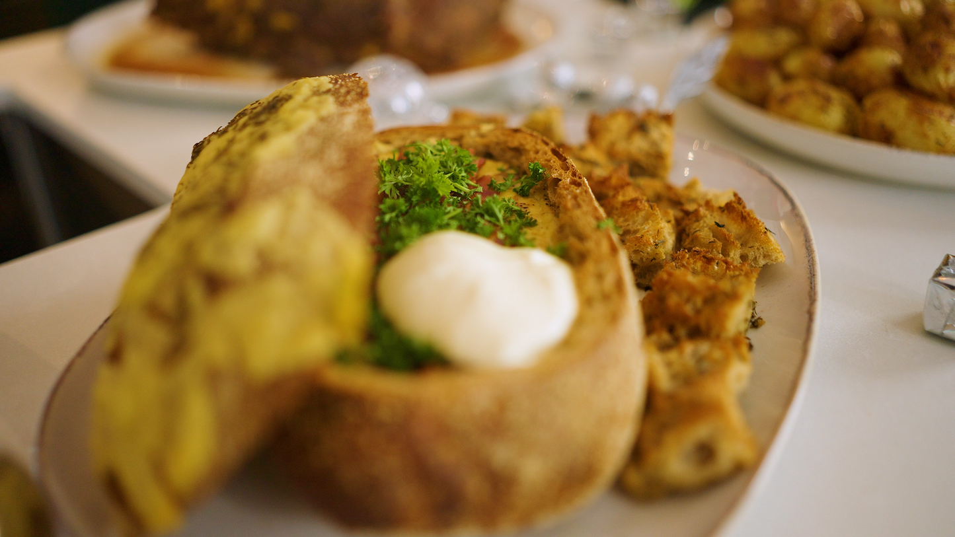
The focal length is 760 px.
What's the camera's distance to the blurred roasted potato at (815, 105)? Roughly is fine.
=> 475 mm
Please verify whether the lens is less than 500 mm from the point at (213, 255).
=> yep
How far does the bread chunk at (688, 444) lie from the point of view of this shot? Roughly is fine.
=> 247 mm
